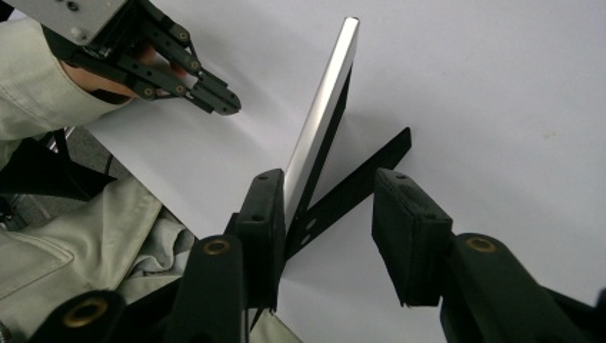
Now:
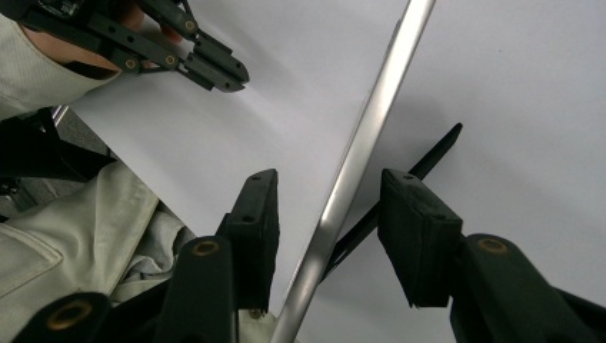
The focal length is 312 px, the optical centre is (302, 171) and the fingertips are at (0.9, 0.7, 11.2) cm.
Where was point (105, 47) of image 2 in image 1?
[129, 79]
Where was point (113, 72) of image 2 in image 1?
[128, 98]
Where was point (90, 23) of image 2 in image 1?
[119, 62]
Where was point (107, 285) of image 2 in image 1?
[113, 280]
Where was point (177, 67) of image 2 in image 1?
[185, 95]
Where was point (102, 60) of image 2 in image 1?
[123, 89]
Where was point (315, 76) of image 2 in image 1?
[294, 103]
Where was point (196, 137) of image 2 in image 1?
[196, 152]
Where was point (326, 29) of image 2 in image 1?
[303, 64]
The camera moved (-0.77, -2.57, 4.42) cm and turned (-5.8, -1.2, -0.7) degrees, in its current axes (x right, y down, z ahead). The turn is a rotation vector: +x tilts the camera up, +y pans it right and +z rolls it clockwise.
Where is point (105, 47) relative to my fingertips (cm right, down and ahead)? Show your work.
In image 1: (129, 79)
Lens distortion: small
Without the rotation = (129, 79) rotated by (5.8, 1.2, 0.7) degrees = (133, 43)
Shift in x = 133 − 105 = 28 px
Pixels from centre = 133 − 302 = -169 px
Depth = (focal length × move right − pixels from centre × move ahead) / shift = (312 × (-0.77) − (-169) × 4.42) / 28 = (-240.24 − (-746.98)) / 28 = 506.74 / 28 = 18.1 cm
Right of the camera ≈ -11.6 cm
Down from the camera ≈ -7.3 cm
Offset = (right, down, depth) − fingertips = (-11.6, -7.3, 18.1) − (0.9, 0.7, 11.2) = (-12.5, -8.0, 6.9) cm
Between the fingers? no
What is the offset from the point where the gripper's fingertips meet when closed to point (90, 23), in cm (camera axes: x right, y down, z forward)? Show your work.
In image 1: (119, 62)
Lens distortion: small
Without the rotation = (119, 62) rotated by (5.8, 1.2, 0.7) degrees = (122, 24)
Shift in x = 122 − 90 = 32 px
Pixels from centre = 122 − 302 = -180 px
Depth = (focal length × move right − pixels from centre × move ahead) / shift = (312 × (-0.77) − (-180) × 4.42) / 32 = (-240.24 − (-795.6)) / 32 = 555.36 / 32 = 17.4 cm
Right of the camera ≈ -12.0 cm
Down from the camera ≈ -8.4 cm
Offset = (right, down, depth) − fingertips = (-12.0, -8.4, 17.4) − (0.9, 0.7, 11.2) = (-12.9, -9.1, 6.2) cm
Between the fingers? no
